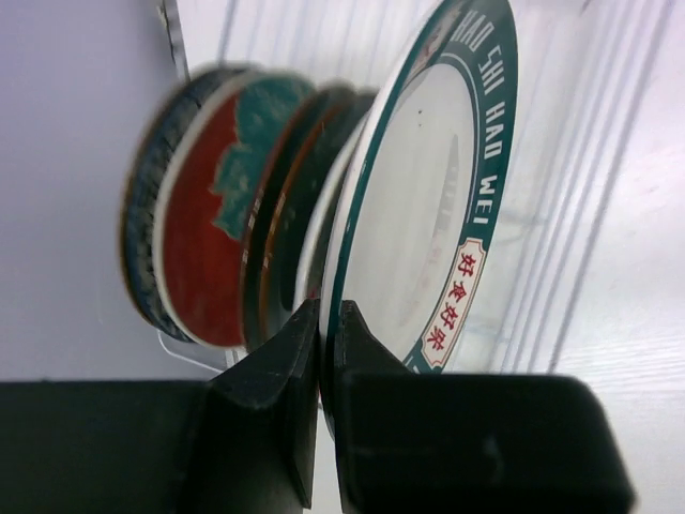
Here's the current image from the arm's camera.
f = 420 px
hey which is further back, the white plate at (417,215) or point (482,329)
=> That would be point (482,329).
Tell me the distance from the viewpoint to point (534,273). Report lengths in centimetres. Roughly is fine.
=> Somewhere near 38 centimetres.
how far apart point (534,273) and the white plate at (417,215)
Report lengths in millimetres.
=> About 217 millimetres.
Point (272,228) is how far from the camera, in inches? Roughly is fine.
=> It's roughly 9 inches from the lens.
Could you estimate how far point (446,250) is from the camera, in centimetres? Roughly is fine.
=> That's 25 centimetres.
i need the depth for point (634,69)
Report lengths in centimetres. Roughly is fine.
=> It's roughly 35 centimetres from the lens.
